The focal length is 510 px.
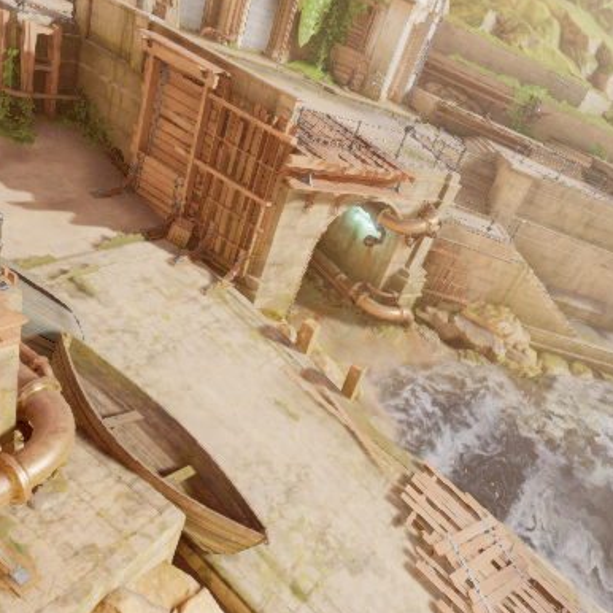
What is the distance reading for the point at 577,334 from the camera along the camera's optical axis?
22.6 metres

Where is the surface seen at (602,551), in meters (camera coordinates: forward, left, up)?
(15.26, -9.67, -8.03)

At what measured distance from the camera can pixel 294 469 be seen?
11648mm

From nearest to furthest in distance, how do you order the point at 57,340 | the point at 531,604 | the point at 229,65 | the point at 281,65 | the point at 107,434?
the point at 107,434 → the point at 57,340 → the point at 531,604 → the point at 229,65 → the point at 281,65

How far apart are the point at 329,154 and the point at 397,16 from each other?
13207 millimetres

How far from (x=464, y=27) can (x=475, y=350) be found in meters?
18.5

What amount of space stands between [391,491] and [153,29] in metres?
14.1

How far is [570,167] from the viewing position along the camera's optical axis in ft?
83.5

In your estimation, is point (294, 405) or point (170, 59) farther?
point (170, 59)

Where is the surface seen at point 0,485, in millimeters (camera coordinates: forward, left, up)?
(6842, 3699, -2214)

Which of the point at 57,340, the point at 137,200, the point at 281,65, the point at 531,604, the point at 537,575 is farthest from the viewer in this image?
the point at 281,65

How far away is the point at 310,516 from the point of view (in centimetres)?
1091

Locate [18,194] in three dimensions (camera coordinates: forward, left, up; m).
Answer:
(14.67, 7.44, 2.93)

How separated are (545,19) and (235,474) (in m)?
35.9

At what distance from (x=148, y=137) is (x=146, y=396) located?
879cm

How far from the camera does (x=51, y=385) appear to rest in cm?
833

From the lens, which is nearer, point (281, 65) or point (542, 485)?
point (542, 485)

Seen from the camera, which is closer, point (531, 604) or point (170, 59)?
point (531, 604)

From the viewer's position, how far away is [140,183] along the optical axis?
16473 mm

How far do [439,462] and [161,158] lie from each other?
12.9 meters

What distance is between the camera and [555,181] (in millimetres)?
21545

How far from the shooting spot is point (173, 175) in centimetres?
1562

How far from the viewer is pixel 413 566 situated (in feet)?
36.4
